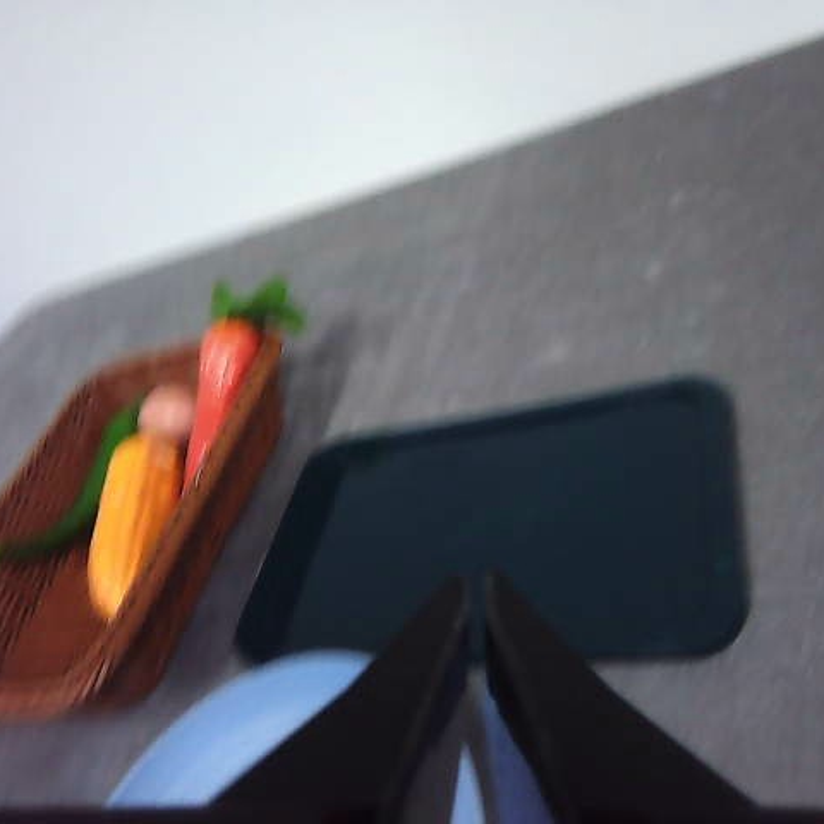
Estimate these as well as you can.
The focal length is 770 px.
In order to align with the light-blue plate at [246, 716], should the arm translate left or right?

Left.

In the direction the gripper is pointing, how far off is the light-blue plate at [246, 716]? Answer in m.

Roughly 0.195 meters.

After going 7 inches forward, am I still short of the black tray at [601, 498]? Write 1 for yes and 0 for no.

1

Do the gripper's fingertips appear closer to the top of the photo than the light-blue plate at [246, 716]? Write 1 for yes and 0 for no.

1.

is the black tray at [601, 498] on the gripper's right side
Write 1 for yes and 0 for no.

1

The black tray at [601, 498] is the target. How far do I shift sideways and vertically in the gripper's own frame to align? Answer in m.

Right: 0.065 meters / down: 0.110 meters.

